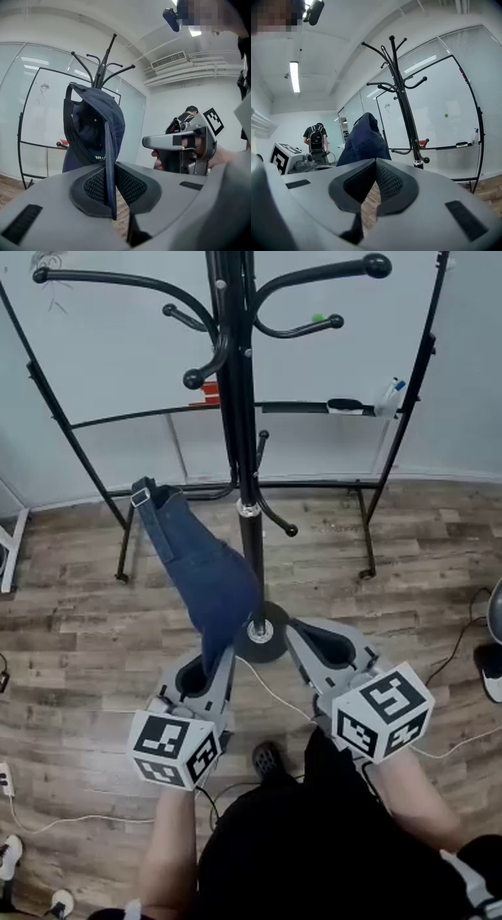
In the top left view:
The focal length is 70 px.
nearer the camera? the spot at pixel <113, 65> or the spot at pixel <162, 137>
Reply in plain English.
The spot at pixel <162, 137>, it seems.
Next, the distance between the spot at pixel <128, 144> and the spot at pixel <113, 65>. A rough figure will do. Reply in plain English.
Around 199 centimetres, point to point.
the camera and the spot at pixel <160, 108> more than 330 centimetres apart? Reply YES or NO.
NO.
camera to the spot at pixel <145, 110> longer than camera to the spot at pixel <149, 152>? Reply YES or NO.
YES.
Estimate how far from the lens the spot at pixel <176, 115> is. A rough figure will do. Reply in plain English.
Depth: 175 centimetres.
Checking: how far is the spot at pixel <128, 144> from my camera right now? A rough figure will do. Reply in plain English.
Somewhere near 187 centimetres.
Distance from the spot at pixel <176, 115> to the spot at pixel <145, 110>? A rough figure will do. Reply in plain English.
I'd say 89 centimetres.
